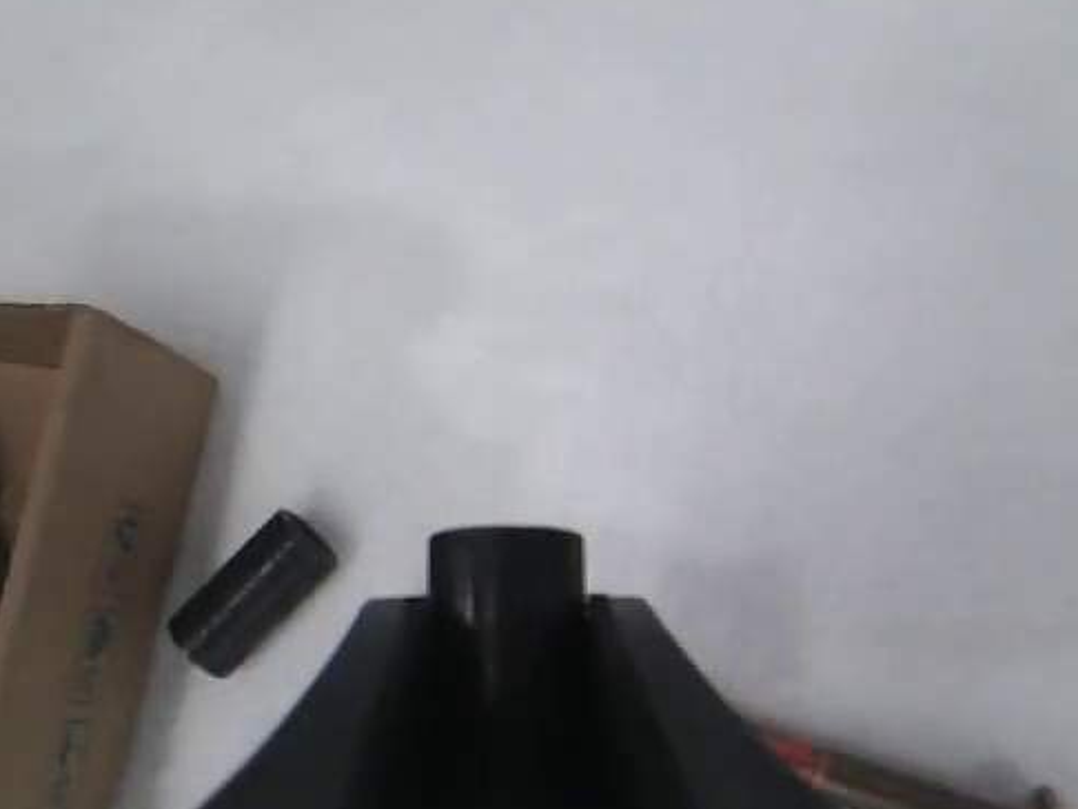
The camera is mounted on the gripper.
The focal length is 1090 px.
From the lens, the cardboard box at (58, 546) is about 20.9cm away.
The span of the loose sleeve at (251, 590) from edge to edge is 1.8cm.
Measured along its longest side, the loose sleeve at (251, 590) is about 3.7cm.
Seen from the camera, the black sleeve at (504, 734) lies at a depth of 10.5cm.
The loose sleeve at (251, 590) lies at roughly 22.9cm from the camera.
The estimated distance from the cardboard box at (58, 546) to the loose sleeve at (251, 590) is 4.0cm.
